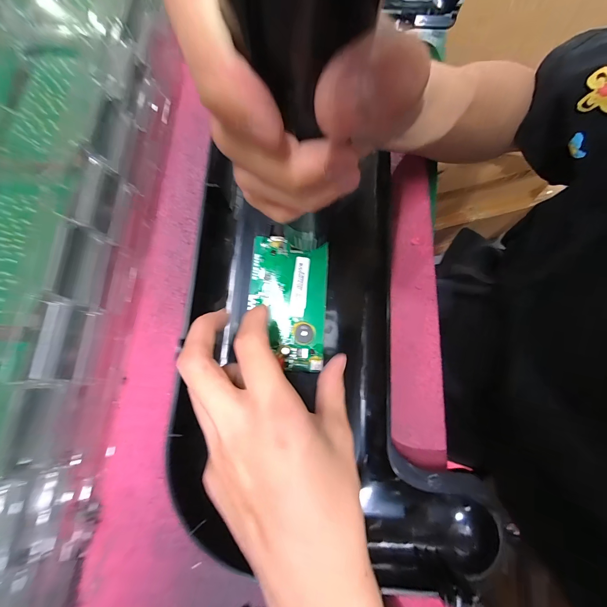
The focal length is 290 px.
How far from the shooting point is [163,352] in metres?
0.232

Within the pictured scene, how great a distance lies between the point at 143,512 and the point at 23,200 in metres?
0.234

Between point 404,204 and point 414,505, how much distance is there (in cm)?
23.7

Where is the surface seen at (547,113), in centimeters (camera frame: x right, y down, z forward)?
(18.6, -14.5, 22.3)

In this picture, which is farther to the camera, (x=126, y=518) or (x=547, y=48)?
(x=547, y=48)

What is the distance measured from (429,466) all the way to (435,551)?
0.049m

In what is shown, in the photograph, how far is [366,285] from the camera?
252 mm

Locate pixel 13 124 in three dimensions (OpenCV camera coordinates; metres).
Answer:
(-0.213, -0.132, 0.216)

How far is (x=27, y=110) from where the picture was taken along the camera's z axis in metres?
0.220

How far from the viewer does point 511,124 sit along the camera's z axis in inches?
9.57

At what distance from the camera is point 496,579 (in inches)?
26.12

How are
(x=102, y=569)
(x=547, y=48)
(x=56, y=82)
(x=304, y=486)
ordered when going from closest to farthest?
(x=304, y=486)
(x=102, y=569)
(x=56, y=82)
(x=547, y=48)

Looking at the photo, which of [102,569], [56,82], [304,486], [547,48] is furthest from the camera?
[547,48]

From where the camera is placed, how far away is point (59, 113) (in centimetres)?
22.0

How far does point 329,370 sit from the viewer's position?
197mm

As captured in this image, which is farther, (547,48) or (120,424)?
(547,48)

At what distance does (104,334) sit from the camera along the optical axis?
224mm

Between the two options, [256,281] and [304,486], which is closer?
[304,486]

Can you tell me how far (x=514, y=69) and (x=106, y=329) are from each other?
1.266 feet

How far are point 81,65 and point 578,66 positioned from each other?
36.4 centimetres

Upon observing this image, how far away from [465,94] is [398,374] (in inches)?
7.71

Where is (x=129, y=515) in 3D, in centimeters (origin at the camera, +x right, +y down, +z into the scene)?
(-12.3, 15.0, 20.8)

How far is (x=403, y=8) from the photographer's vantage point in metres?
0.289
